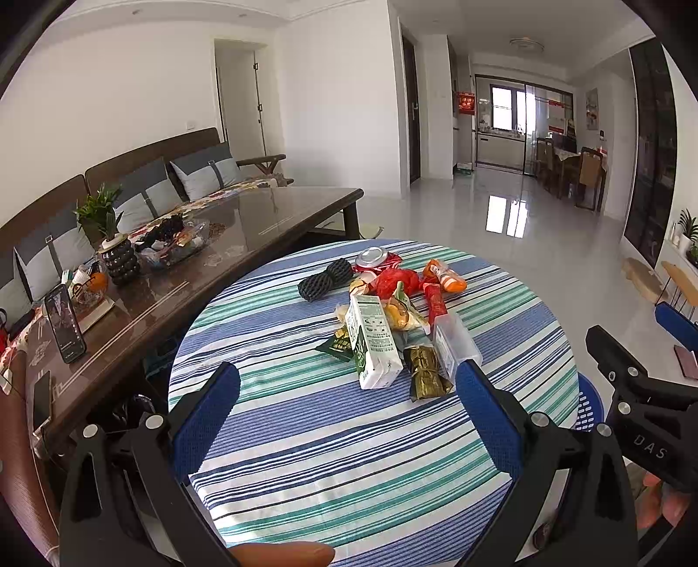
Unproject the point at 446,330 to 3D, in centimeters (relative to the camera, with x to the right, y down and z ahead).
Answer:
(12.2, 4.8, 31.7)

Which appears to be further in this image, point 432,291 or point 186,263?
point 186,263

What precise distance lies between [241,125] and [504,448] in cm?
376.8

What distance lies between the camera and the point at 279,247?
696mm

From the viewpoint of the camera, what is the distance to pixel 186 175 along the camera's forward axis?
65.82 inches

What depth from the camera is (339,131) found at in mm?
2483

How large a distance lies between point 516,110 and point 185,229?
610.0 centimetres

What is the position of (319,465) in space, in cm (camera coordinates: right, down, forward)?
(-3.1, 18.3, 23.9)

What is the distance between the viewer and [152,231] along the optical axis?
585 millimetres

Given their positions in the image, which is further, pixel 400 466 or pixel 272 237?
pixel 272 237

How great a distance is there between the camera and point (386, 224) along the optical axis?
210.3cm

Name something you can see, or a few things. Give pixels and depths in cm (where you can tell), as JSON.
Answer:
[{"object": "gold wrapper", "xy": [425, 377], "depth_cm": 29.8}, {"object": "red bag", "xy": [393, 281]}, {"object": "orange bottle", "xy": [445, 275], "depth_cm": 46.4}, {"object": "long dark glass-topped table", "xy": [218, 244]}, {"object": "crushed can", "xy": [373, 257], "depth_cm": 51.1}, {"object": "round striped table", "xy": [332, 458], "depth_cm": 24.4}]

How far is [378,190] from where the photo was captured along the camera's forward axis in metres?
2.699

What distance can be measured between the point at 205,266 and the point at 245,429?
1.457 feet

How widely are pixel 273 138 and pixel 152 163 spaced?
1.740m

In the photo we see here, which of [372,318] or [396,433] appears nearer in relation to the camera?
[396,433]

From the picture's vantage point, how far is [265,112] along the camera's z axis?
2.610 m

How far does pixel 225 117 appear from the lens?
272.9cm
